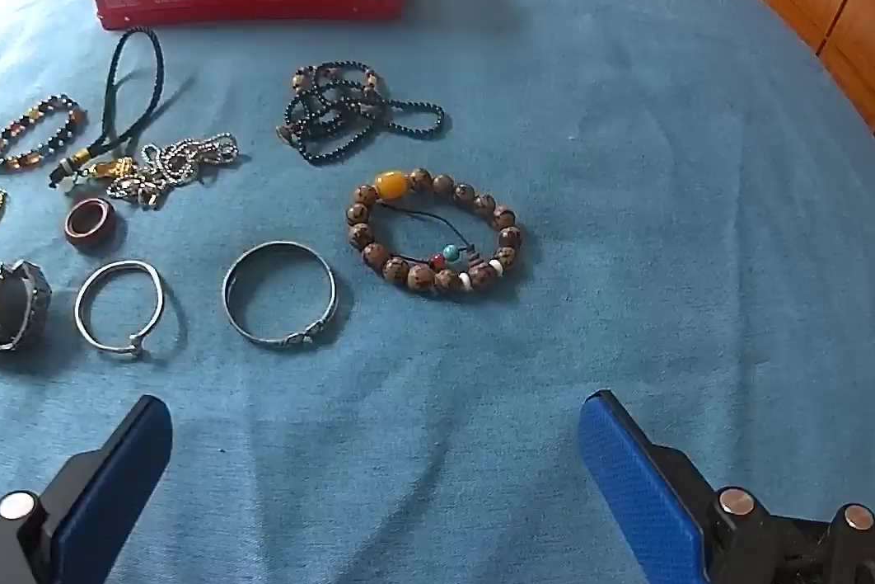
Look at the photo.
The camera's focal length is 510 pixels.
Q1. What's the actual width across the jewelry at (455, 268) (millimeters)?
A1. That'd be about 79 millimeters.

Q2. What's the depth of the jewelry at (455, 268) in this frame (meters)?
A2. I'd estimate 0.225 meters.

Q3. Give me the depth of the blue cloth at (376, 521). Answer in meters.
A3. About 0.165 meters.

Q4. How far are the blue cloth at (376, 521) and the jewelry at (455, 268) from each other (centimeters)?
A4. They're about 11.4 centimeters apart.

